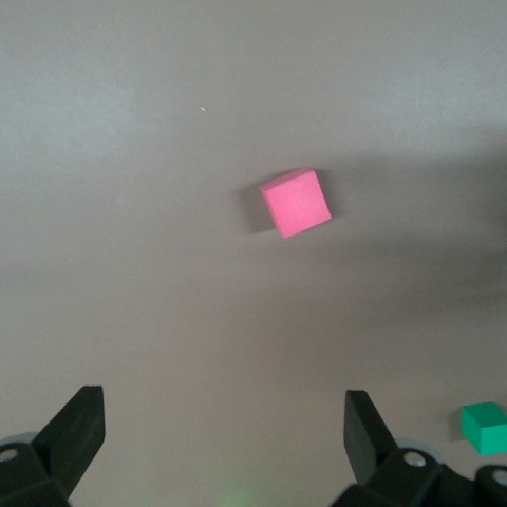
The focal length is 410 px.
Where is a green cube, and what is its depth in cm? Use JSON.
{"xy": [487, 428], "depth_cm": 58.1}
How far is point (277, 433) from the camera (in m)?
0.620
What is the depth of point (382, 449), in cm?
11.4
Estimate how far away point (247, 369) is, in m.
0.586
